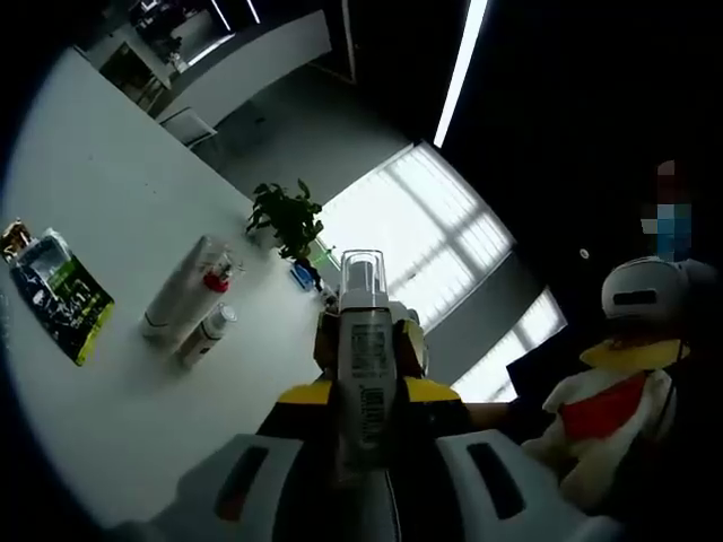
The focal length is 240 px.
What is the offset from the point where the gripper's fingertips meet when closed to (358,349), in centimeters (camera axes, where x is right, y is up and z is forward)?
(-0.1, 1.4, -1.7)

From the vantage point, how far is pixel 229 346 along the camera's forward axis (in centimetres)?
38.8

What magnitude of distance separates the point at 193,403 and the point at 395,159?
296.5 centimetres

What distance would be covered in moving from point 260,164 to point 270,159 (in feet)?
0.480

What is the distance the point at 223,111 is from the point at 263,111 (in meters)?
0.828

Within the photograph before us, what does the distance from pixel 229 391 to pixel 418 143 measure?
313.4cm

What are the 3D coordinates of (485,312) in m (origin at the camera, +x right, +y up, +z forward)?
(1.328, -0.463, 2.401)

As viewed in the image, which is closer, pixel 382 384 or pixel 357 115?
pixel 382 384

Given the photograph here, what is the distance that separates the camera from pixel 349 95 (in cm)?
275.7

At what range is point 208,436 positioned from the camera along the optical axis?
0.647ft

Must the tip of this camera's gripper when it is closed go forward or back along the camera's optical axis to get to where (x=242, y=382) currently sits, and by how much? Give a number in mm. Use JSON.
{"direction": "forward", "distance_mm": 223}

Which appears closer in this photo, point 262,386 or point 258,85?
point 262,386

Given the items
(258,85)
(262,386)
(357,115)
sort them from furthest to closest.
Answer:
(357,115)
(258,85)
(262,386)

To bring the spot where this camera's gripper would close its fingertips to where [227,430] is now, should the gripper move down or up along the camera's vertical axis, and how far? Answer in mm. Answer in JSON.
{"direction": "down", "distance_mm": 173}

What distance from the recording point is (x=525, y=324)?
2.360m

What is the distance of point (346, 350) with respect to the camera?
108 mm

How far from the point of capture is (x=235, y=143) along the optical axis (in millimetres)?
2653

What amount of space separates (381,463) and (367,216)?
2.642 meters

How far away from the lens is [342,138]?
8.810 feet

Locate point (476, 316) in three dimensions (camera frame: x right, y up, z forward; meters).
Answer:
(1.213, -0.507, 2.403)

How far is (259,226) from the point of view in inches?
37.54

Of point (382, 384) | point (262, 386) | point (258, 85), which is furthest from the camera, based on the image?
point (258, 85)

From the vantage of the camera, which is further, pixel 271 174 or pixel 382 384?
pixel 271 174

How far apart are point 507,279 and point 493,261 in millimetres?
280

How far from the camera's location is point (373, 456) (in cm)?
8.3

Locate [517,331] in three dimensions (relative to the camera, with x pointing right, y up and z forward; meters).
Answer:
(1.806, -0.722, 2.359)

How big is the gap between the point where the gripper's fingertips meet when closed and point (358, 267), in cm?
5.4
